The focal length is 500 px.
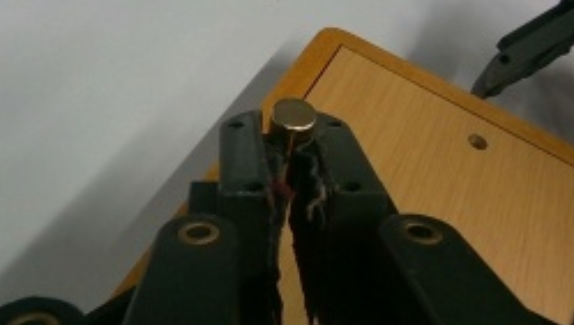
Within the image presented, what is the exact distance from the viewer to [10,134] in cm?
12.1

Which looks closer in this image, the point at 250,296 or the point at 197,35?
the point at 250,296

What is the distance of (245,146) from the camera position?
0.255ft

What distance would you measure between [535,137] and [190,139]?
0.105 m

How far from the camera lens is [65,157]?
0.126 metres

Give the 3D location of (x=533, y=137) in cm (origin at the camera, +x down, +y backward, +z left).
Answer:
(-0.8, -16.1, -7.5)

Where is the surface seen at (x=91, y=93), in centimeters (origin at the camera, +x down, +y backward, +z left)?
(-2.0, -13.7, 5.6)

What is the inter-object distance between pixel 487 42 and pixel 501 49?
84 mm

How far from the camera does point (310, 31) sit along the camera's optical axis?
195 mm

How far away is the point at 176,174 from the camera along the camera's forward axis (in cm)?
13.9

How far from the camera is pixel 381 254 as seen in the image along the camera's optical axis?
60 mm

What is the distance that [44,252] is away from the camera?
113 millimetres

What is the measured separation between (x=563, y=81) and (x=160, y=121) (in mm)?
214

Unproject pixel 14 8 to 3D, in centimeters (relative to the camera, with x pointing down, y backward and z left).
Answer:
(-4.6, -13.8, 8.1)

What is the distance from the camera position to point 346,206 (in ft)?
0.218

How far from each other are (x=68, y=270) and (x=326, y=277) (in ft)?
0.237

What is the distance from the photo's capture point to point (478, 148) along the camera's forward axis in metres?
0.154

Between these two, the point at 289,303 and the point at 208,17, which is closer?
the point at 289,303

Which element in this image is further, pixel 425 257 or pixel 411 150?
pixel 411 150

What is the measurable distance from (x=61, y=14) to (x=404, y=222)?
128 mm

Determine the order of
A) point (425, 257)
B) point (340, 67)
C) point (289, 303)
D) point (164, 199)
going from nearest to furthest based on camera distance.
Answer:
point (425, 257) < point (289, 303) < point (164, 199) < point (340, 67)

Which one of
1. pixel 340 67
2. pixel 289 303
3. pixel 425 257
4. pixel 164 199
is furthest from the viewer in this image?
pixel 340 67

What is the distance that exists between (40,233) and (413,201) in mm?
92
